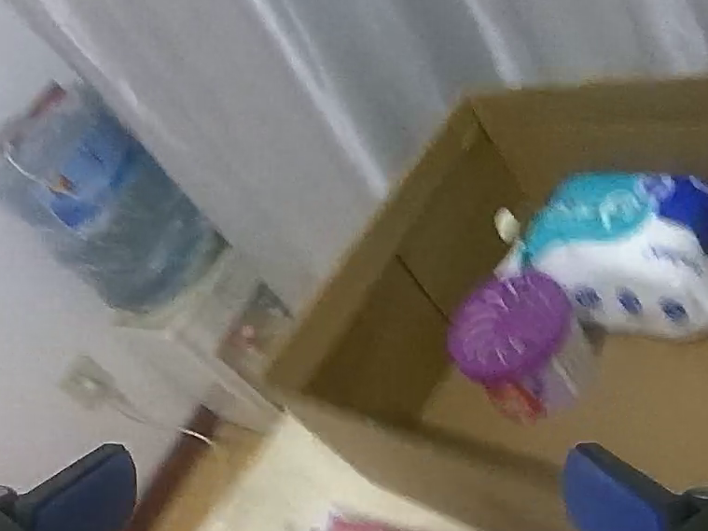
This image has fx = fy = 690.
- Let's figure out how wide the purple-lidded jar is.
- Approx. 3.0 in.
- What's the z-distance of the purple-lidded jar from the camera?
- Approx. 12.7 in.
